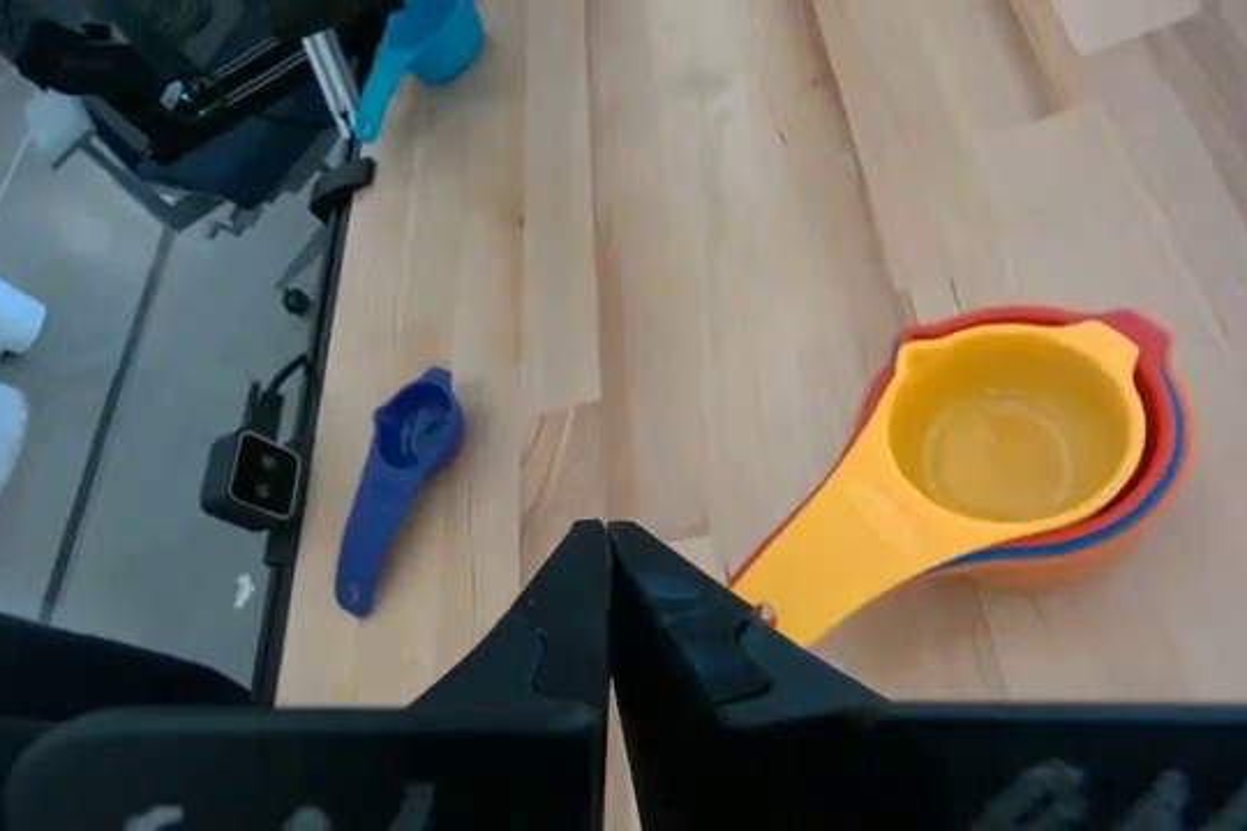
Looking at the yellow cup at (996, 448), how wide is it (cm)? About 5.9 centimeters, judging by the image.
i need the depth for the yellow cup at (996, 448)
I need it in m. 0.233 meters.
